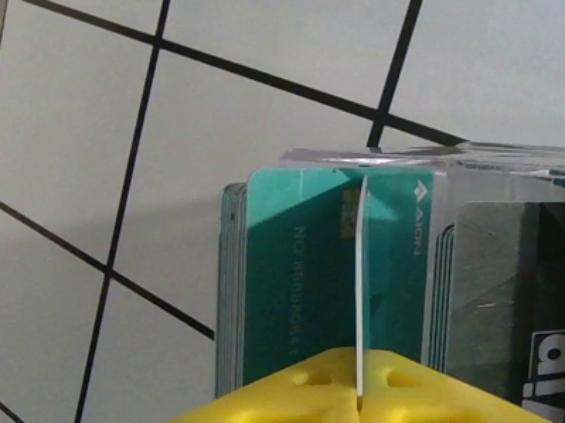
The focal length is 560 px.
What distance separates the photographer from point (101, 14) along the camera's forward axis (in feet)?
0.779

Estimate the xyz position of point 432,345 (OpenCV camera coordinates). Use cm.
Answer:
(3.0, 2.7, 11.1)

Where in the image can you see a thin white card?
[358,259]

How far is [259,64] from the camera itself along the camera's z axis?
0.647ft

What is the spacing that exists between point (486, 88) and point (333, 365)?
0.104m

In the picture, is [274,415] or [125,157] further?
[125,157]

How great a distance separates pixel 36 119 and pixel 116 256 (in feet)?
0.254

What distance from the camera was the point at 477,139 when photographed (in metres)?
0.158

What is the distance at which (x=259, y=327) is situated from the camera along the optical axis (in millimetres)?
111

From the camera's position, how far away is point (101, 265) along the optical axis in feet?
0.831

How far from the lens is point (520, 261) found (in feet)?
0.349

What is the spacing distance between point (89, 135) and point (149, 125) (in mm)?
35

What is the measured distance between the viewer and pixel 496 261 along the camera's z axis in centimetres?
10.6

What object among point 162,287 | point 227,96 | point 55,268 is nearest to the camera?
point 227,96

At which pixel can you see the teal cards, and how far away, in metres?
(299, 273), 0.113 metres

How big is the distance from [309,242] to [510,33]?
0.089m

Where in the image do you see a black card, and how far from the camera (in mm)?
(533, 302), 109 mm

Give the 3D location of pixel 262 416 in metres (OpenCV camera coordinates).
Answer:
(-0.002, 0.026, 0.073)

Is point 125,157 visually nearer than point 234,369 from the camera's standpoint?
No

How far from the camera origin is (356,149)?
0.586 ft
